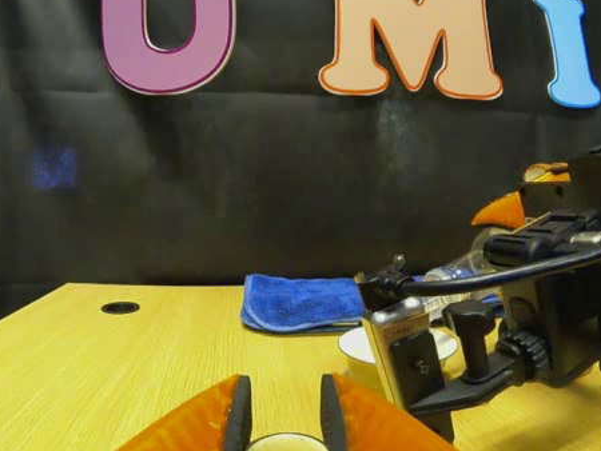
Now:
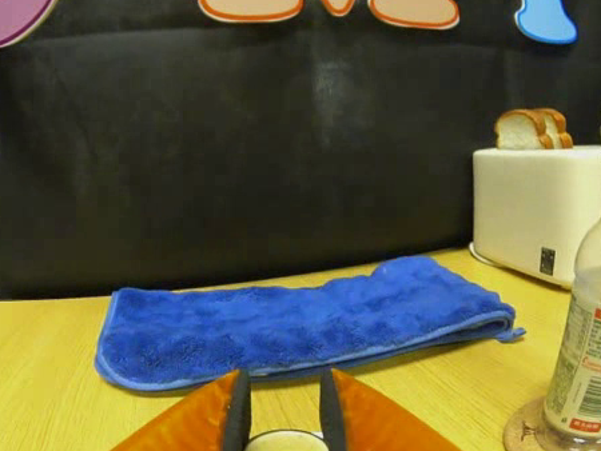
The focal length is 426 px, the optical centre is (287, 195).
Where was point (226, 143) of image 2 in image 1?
[330, 178]
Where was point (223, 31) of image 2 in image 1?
[333, 98]
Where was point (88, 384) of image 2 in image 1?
[240, 340]
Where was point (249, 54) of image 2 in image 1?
[349, 116]
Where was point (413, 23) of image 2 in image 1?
[467, 96]
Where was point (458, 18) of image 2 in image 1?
[502, 90]
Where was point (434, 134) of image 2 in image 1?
[479, 179]
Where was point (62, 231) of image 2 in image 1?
[201, 234]
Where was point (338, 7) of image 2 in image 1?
[413, 84]
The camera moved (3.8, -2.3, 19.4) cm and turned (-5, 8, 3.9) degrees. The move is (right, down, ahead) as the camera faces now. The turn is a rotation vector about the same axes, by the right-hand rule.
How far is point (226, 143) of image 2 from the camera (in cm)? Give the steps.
Match in image 1: (330, 178)
Lens distortion: too large to triangulate
Depth ≈ 46.0 cm
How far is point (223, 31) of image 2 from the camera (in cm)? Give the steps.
Match in image 1: (333, 98)
Lens distortion: too large to triangulate
Depth ≈ 42.3 cm
